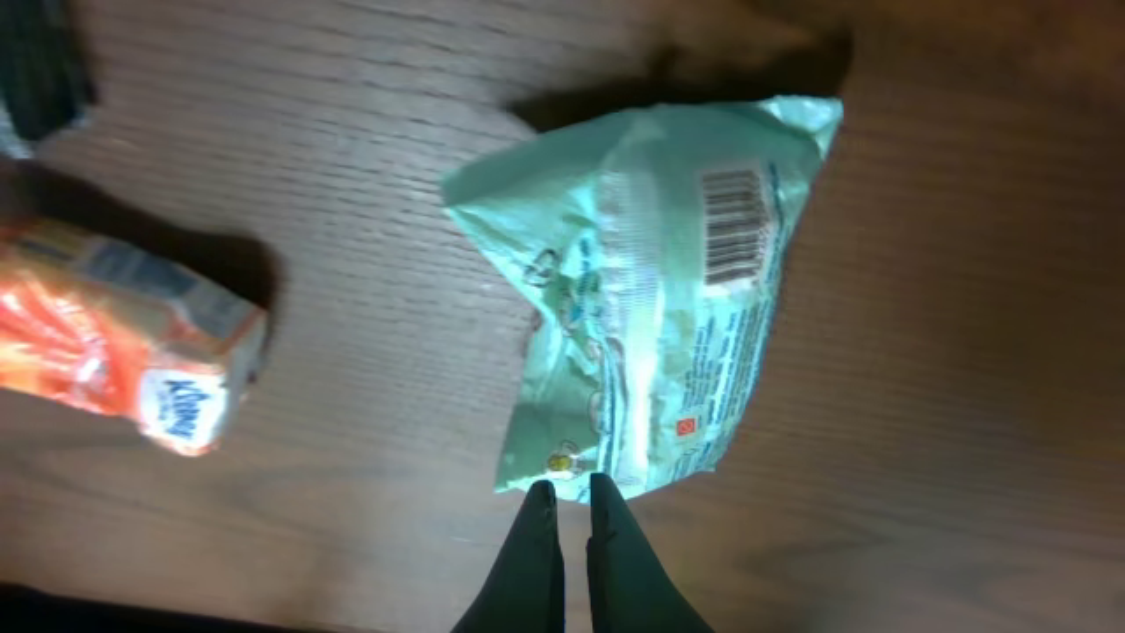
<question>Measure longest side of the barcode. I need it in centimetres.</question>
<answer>2.2 centimeters</answer>
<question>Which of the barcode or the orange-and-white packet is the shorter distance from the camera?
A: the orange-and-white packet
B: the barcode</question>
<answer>B</answer>
